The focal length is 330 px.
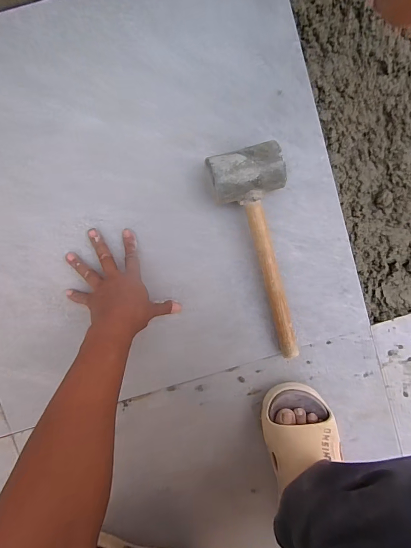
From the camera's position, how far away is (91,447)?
286 mm

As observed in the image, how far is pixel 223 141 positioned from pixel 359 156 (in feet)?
0.699

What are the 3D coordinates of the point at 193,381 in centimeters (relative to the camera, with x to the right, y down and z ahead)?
(-1.9, 17.1, 51.8)

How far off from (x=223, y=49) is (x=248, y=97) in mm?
77

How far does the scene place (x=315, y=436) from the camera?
482mm

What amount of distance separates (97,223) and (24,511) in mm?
359

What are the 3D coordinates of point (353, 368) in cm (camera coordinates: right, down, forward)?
(24.2, 15.4, 53.2)

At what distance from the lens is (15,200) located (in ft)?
1.609

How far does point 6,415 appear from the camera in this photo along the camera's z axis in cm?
50.3

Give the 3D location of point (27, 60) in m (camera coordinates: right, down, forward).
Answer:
(-0.262, -0.313, 0.478)

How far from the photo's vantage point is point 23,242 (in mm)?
493

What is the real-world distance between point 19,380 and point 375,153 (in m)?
0.653

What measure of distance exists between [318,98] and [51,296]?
1.662ft

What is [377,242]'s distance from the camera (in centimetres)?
51.6

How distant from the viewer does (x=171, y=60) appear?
483mm

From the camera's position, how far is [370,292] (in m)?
0.530

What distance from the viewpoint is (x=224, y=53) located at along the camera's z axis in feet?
1.582

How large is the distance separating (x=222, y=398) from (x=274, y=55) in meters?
0.531
